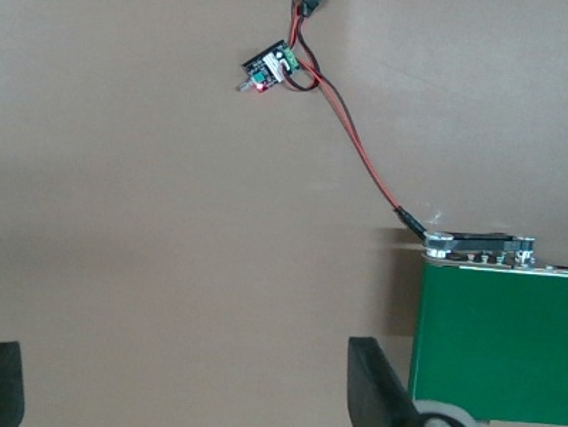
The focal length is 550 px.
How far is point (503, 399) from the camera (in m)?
0.533
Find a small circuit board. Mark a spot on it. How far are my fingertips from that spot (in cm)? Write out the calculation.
Where the fingertips would meet: pixel (188, 352), depth ≈ 16.4 cm
Small circuit board: pixel (267, 69), depth ≈ 56.7 cm
Ahead = object depth - fingertip depth = 56.7 - 16.4 = 40.3 cm
Right of the fingertips ≈ 5.6 cm
Down from the fingertips ≈ -13.8 cm
Straight-line distance = √(ahead² + right² + down²) = √(40.3² + 5.6² + (-13.8)²) = 43.0 cm
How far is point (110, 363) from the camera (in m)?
0.595
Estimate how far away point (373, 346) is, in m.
0.150
